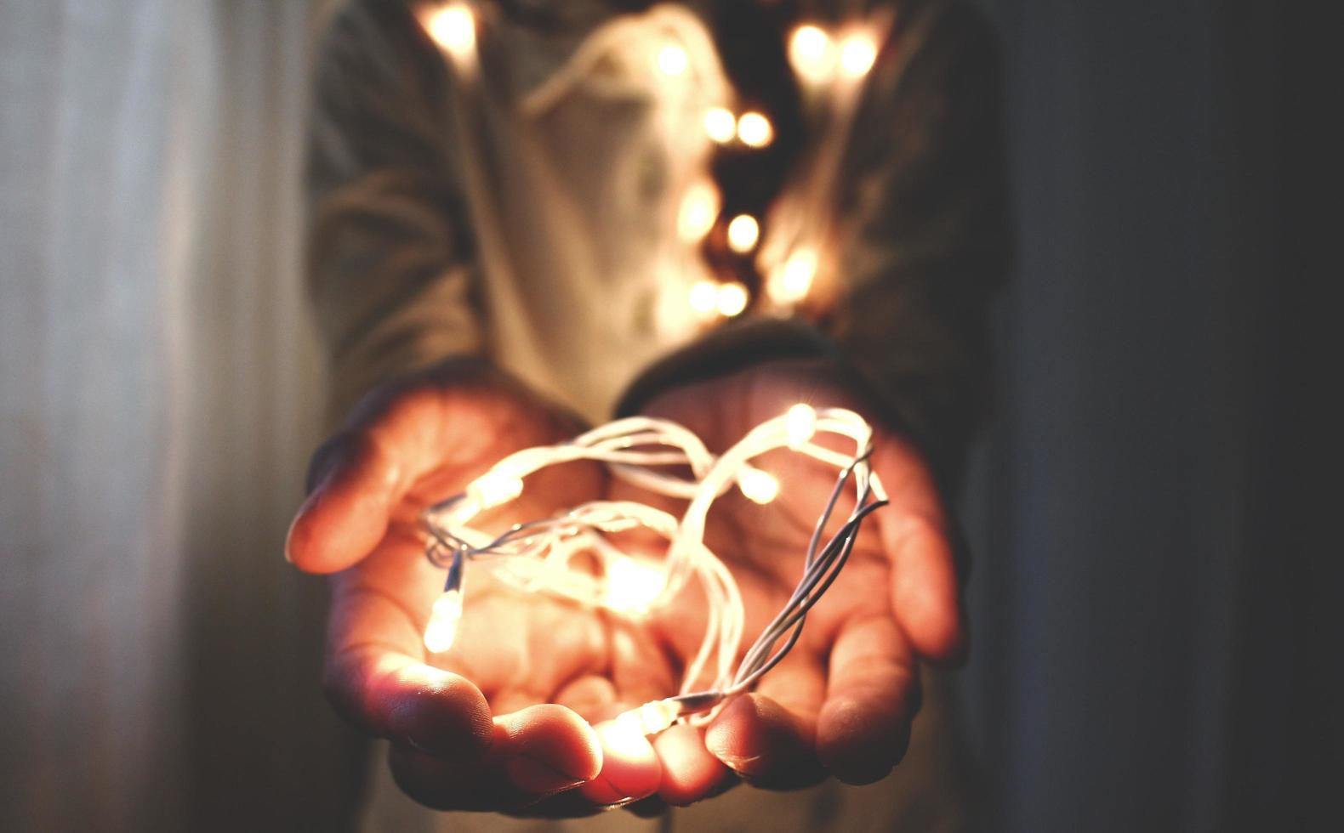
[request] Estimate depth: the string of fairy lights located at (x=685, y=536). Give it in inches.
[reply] 9.4 inches
